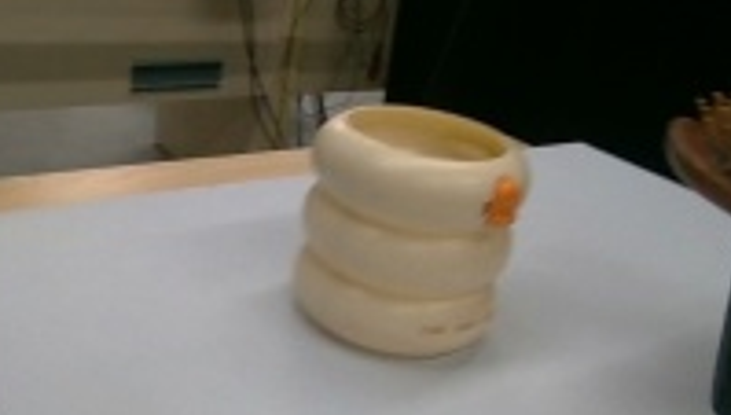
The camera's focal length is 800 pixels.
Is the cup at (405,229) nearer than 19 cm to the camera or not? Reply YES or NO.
NO

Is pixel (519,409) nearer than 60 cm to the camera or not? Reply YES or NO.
YES

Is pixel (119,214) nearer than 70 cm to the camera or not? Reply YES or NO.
YES

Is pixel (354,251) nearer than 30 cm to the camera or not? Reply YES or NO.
NO

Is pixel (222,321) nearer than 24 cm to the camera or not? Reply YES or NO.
NO

